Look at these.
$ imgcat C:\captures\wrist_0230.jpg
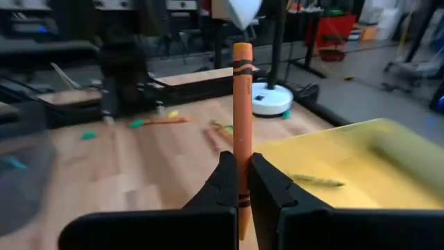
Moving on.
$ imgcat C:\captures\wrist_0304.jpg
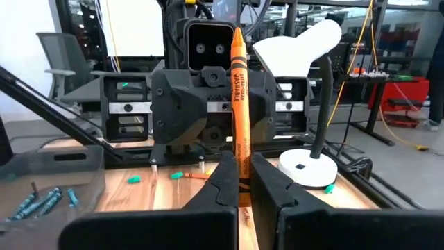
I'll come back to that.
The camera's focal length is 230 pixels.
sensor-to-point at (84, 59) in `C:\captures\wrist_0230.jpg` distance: 75.8 cm
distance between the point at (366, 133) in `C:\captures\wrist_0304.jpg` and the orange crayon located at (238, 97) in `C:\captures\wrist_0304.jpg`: 333.3 cm
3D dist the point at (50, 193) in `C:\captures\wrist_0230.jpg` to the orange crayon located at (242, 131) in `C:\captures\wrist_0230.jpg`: 34.5 cm
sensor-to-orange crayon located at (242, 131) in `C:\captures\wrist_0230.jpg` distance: 9.9 cm
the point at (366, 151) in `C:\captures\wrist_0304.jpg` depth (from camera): 242.6 cm
